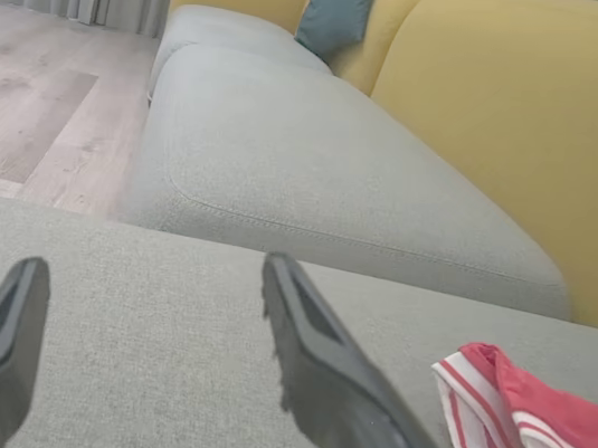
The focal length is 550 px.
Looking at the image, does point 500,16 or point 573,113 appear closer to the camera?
point 573,113

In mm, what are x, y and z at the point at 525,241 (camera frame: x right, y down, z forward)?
(296, 24, 833)

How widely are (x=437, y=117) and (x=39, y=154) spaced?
3.208 ft

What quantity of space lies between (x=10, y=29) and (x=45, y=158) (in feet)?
5.503

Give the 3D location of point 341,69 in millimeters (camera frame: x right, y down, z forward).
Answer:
(134, -517, 1931)

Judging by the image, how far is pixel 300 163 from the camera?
75.9 centimetres

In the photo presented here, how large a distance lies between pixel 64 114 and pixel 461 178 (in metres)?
1.258

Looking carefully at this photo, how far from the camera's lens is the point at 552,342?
1.644ft

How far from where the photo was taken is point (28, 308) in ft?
0.272

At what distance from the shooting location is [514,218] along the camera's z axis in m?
0.985

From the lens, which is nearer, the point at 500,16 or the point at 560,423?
the point at 560,423

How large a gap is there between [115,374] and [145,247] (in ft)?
0.536

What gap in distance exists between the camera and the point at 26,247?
1.190ft

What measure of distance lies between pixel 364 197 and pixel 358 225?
63 mm

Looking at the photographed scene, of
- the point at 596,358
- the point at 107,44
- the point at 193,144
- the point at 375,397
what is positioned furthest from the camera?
the point at 107,44

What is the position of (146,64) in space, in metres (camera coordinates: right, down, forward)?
(-0.765, -0.826, 2.723)

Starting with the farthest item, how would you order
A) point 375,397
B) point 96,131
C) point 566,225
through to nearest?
point 96,131
point 566,225
point 375,397

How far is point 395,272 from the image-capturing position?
69.1cm

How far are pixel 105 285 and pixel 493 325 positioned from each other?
319mm

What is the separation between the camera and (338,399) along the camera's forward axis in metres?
0.079

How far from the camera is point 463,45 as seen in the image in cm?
129.3

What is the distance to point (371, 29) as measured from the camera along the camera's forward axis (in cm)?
178.9

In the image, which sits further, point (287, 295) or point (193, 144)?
point (193, 144)
